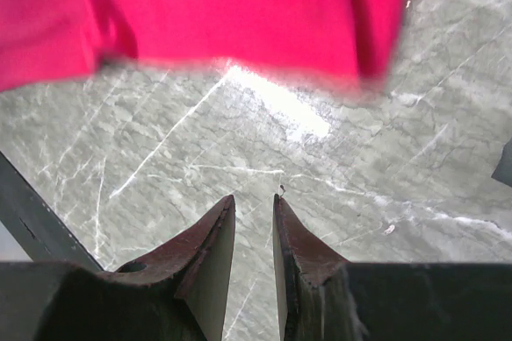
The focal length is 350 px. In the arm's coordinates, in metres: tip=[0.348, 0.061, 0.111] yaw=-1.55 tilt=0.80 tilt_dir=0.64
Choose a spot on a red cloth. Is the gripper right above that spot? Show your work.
Red cloth: at (320, 12)
Spot straight below the gripper: (334, 158)
Offset right in the picture ≈ -0.010 m
Offset up in the picture ≈ 0.090 m
Picture right, in the arm's axes = (cos(yaw), sin(yaw)) = (cos(-1.55), sin(-1.55)) = (0.021, -1.000)
Picture up, in the arm's axes = (-sin(yaw), cos(yaw)) = (1.000, 0.021)
Move = offset right * picture right + offset up * picture up = -0.010 * (0.021, -1.000) + 0.090 * (1.000, 0.021) = (0.090, 0.012) m
Target = tip + move = (0.348, 0.061) + (0.090, 0.012) = (0.438, 0.073) m
Length of the move = sqrt(0.090^2 + 0.012^2) = 0.091 m
Lined up (within 0.02 m)? 0.091 >= 0.02, so no
